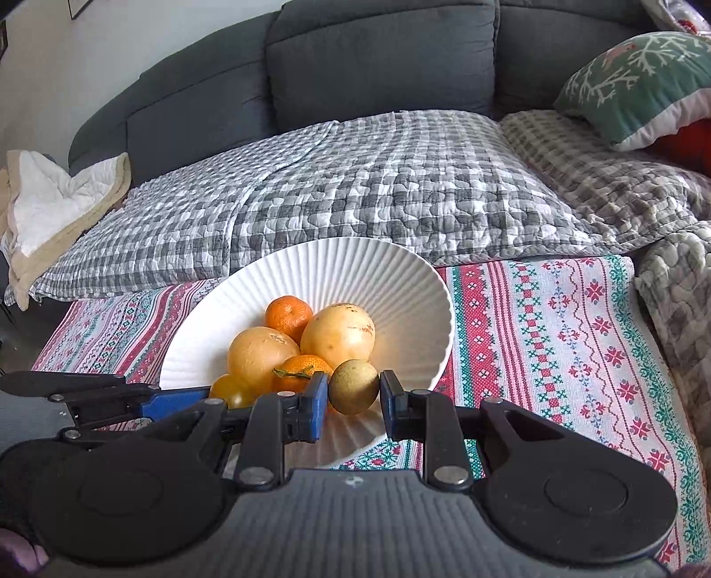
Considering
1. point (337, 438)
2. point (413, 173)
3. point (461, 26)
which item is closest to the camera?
point (337, 438)

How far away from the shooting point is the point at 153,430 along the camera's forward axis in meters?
0.068

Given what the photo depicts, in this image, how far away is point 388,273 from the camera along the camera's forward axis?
0.805 feet

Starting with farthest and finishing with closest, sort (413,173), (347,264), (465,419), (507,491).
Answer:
(413,173) → (347,264) → (465,419) → (507,491)

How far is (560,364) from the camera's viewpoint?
7.00 inches

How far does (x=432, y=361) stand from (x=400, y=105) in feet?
2.100

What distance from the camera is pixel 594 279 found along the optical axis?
0.639 feet

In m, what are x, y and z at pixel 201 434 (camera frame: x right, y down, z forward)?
(-0.036, 0.032, 0.069)

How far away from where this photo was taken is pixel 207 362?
23.1cm

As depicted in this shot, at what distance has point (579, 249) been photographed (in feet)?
0.697

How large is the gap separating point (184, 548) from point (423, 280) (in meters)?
0.206

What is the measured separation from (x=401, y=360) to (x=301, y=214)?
0.199 metres

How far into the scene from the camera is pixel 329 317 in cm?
20.2

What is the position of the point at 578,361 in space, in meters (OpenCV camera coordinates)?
(0.146, 0.038, 0.175)

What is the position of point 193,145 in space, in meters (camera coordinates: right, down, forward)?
(-0.453, -0.445, 0.787)

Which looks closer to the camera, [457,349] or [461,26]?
[457,349]

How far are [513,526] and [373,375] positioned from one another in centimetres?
9.7

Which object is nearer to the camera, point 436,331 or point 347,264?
point 436,331

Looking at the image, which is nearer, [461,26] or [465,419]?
[465,419]

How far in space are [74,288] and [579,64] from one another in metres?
1.119

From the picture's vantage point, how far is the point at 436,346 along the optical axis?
0.176 meters

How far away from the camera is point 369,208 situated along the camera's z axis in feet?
0.990

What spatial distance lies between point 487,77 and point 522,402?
68.0 cm
